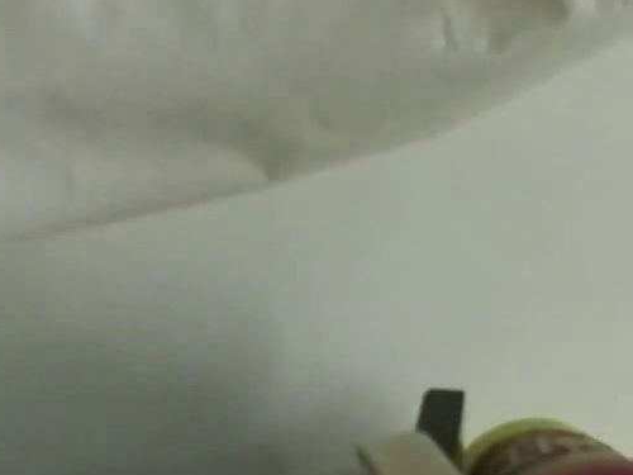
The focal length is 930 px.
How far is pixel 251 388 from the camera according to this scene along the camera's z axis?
0.631 feet

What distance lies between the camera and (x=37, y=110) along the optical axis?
0.106 metres

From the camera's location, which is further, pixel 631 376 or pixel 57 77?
pixel 631 376

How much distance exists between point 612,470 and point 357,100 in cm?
5.7

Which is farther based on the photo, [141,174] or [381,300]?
[381,300]

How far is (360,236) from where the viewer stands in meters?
0.191

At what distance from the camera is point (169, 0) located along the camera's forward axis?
0.349 ft

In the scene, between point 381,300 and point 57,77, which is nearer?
point 57,77

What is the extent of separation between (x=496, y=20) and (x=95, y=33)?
46mm

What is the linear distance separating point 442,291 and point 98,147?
0.098m

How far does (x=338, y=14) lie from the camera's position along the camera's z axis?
0.362 feet

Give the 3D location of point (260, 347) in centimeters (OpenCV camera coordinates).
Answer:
(-1.1, 2.3, 19.2)

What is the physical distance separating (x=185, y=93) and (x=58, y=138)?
0.015m

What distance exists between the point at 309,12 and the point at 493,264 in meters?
0.095

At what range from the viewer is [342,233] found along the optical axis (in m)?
0.191

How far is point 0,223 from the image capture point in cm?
11.0

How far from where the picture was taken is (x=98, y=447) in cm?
19.3

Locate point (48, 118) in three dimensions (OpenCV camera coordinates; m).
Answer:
(-0.029, -0.013, 0.107)

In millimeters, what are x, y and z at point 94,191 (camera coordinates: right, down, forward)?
(-26, -5, 112)

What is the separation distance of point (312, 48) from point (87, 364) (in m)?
0.105

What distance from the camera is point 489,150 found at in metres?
0.189
